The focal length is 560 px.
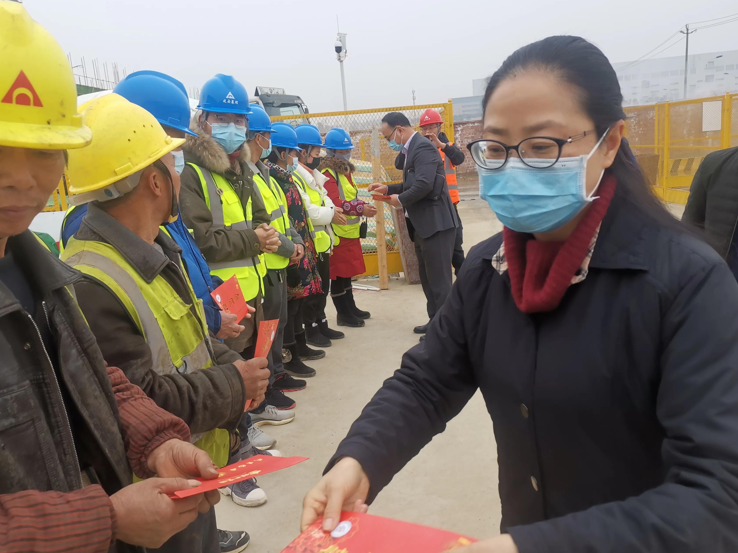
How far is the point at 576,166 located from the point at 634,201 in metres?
0.15

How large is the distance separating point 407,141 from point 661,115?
10692 millimetres

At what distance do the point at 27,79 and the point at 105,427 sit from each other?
2.70 feet

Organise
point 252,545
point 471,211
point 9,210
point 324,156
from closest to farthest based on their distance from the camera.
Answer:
point 9,210
point 252,545
point 324,156
point 471,211

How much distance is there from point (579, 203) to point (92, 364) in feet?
4.19

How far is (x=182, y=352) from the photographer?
6.70 ft

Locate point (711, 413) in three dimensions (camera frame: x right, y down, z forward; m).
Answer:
(0.63, 0.25, 1.04)

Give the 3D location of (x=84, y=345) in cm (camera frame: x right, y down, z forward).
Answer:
(-71, 17, 138)

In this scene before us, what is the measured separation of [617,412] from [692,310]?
263 millimetres

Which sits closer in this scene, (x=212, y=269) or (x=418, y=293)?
(x=212, y=269)

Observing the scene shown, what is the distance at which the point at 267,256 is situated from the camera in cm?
441

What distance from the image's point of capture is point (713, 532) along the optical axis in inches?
39.1

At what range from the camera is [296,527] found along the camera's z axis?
3.26 m

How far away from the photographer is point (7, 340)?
46.0 inches

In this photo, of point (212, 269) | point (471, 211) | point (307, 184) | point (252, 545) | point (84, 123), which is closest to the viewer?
point (84, 123)

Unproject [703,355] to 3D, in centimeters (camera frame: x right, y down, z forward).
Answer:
(64, 15, 108)

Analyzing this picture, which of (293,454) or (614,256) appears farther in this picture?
(293,454)

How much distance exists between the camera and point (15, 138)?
3.61 feet

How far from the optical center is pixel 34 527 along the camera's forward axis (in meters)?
1.04

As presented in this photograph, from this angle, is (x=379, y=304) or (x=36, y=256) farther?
(x=379, y=304)

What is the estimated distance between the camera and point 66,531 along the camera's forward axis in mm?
1085

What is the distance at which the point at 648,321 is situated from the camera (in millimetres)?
1169

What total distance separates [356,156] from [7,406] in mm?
10110
